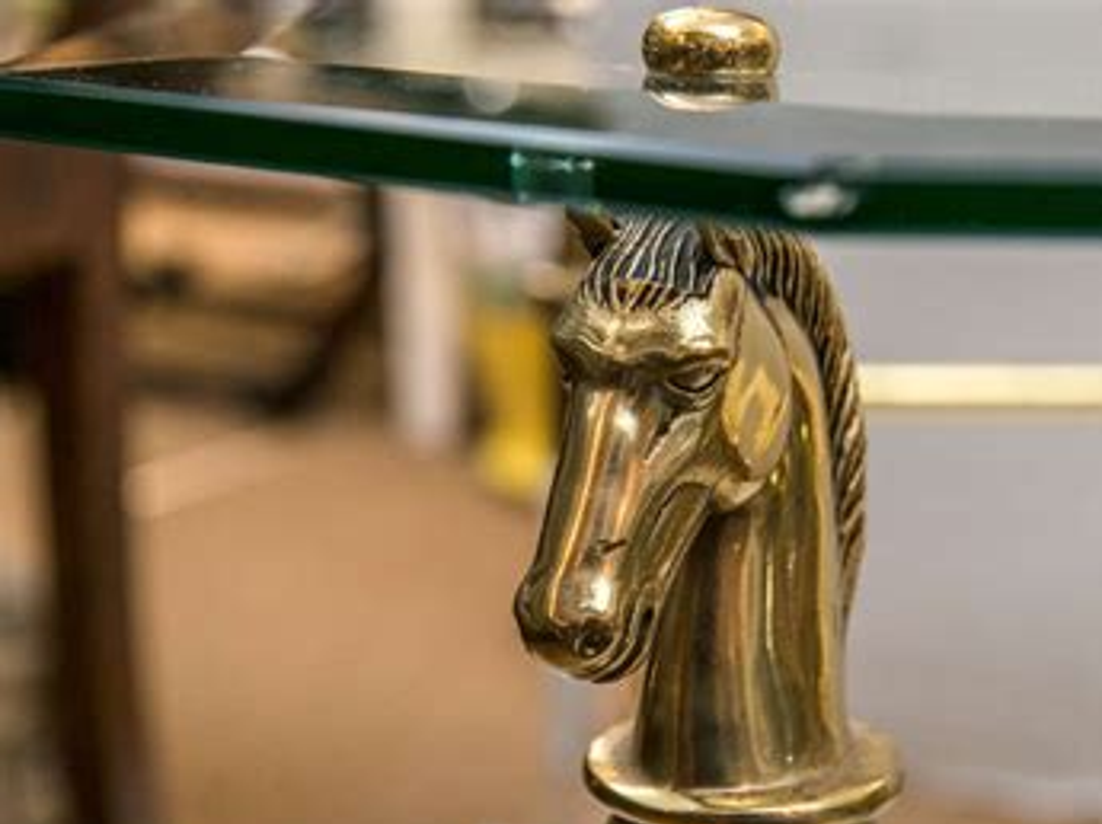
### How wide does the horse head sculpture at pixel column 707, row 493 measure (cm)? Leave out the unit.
5.0

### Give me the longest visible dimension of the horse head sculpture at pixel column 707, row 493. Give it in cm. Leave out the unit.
8.8

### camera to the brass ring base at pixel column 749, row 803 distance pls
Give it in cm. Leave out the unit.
56.3

